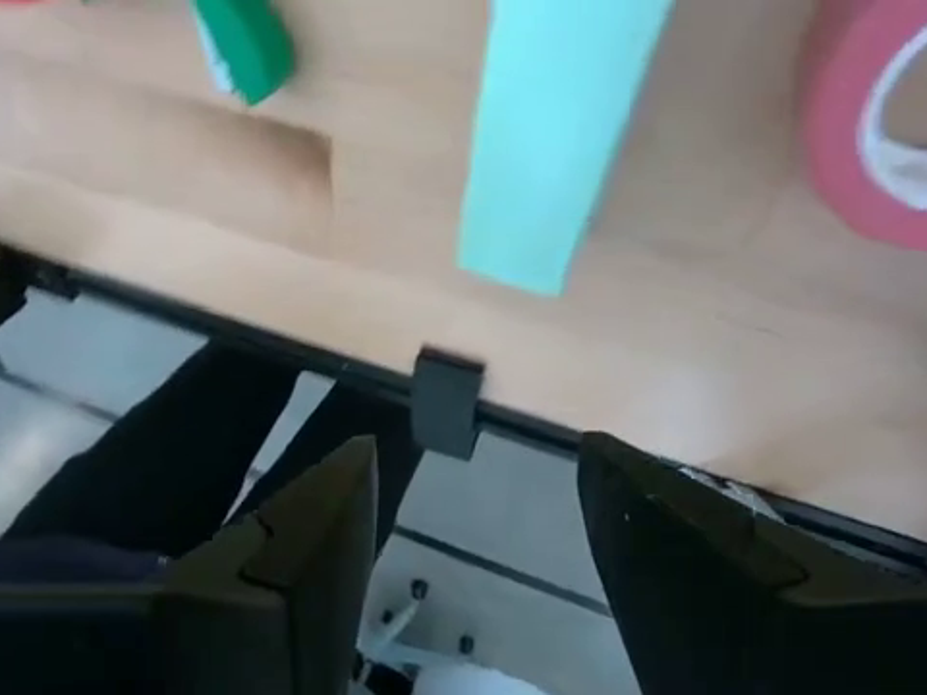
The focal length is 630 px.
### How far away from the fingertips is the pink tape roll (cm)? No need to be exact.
10

